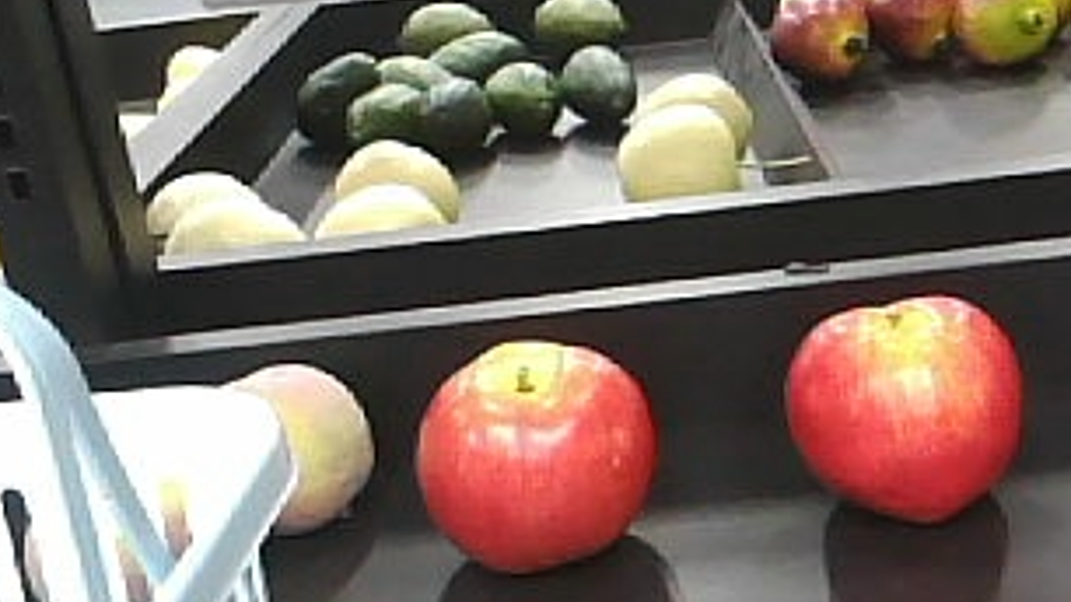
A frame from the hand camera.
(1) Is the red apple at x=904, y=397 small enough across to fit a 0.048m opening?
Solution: no
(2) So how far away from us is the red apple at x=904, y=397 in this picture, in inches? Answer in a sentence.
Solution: From the viewpoint of this photo, the red apple at x=904, y=397 is 27.0in away.
